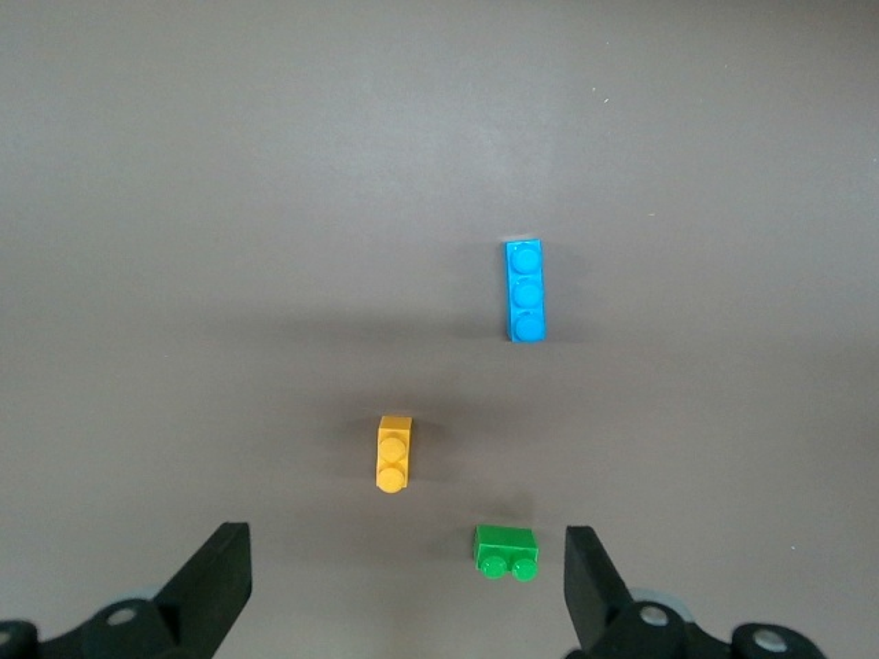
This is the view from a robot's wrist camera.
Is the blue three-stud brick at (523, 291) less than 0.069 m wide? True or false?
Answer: True.
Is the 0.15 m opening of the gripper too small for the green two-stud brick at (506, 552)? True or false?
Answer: False.
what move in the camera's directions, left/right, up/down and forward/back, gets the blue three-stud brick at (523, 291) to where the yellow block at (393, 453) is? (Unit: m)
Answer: Left: 0.120 m; down: 0.153 m; forward: 0.031 m.
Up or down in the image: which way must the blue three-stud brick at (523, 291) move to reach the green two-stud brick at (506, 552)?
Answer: Down.
